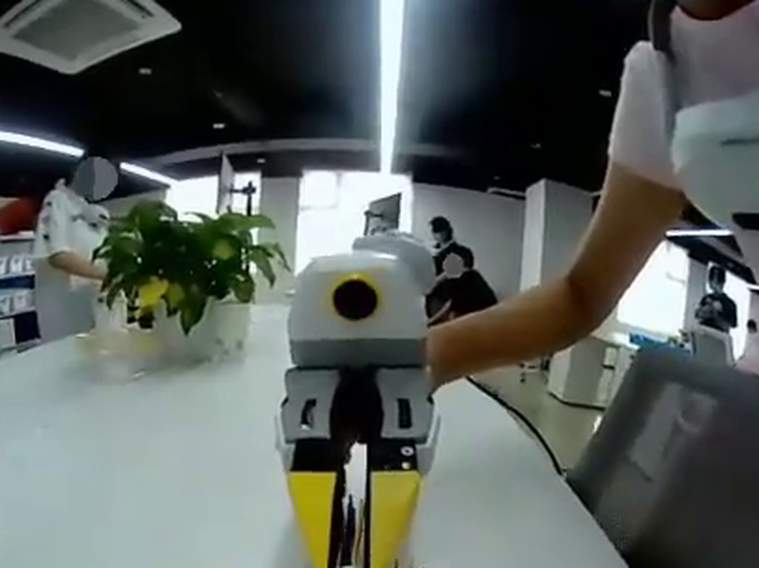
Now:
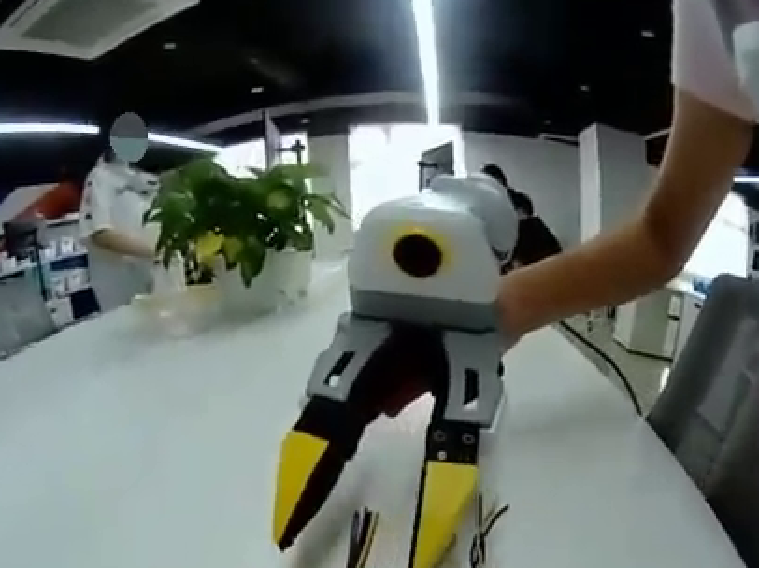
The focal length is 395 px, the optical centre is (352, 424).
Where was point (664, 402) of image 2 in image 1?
[587, 456]
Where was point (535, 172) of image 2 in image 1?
[480, 226]
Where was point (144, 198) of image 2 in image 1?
[94, 231]
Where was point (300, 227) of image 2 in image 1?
[241, 276]
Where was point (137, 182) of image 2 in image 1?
[89, 213]
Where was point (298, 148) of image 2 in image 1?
[249, 190]
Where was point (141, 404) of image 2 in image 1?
[78, 450]
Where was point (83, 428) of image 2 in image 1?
[22, 470]
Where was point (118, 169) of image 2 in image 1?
[74, 195]
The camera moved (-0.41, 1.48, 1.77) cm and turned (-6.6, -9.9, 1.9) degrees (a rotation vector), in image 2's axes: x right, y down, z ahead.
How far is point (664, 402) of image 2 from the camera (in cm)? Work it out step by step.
Match in image 1: (587, 456)
Lens distortion: too large to triangulate
Estimated depth ~ 29.8 cm
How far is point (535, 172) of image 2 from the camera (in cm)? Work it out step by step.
Match in image 1: (480, 226)
Lens distortion: too large to triangulate
Estimated depth ~ 426.3 cm
